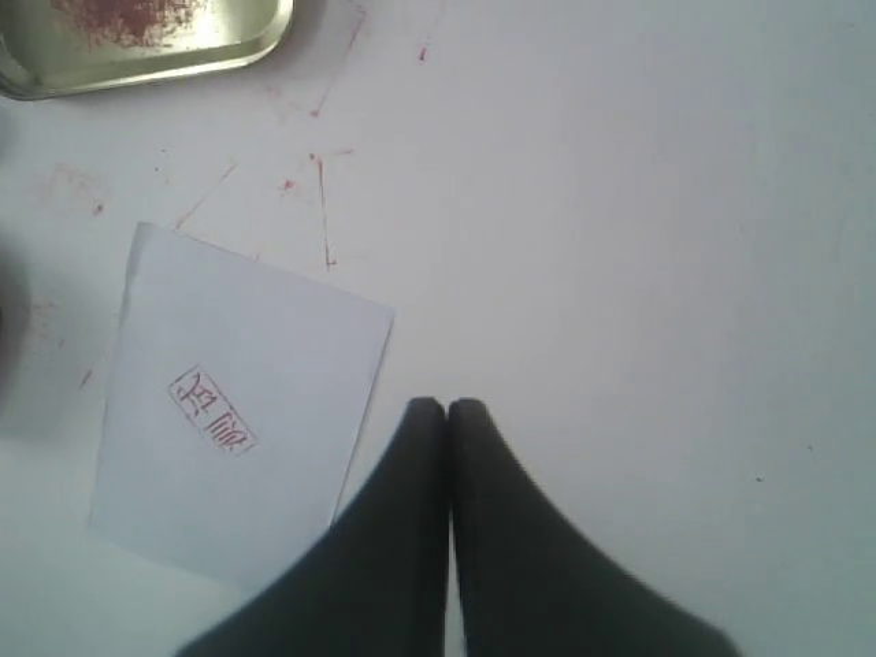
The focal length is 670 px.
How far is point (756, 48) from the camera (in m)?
0.211
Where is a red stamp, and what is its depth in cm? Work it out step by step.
Pixel: (196, 393)
Edges: (182, 377), (242, 453)
Size in pixels = sqrt((242 - 182)**2 + (453 - 377)**2) = 97 px
Physical size ~ 3.9 cm
Depth = focal length * physical size / size in pixels = 670 * 3.9 / 97 = 26.9 cm
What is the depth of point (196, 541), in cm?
28.2
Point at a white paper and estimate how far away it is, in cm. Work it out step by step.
Pixel: (248, 362)
Edges: (110, 380), (351, 453)
Size in pixels = sqrt((351 - 110)**2 + (453 - 380)**2) = 252 px
Physical size ~ 10.4 cm
Depth = focal length * physical size / size in pixels = 670 * 10.4 / 252 = 27.7 cm
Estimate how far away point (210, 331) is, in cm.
26.4
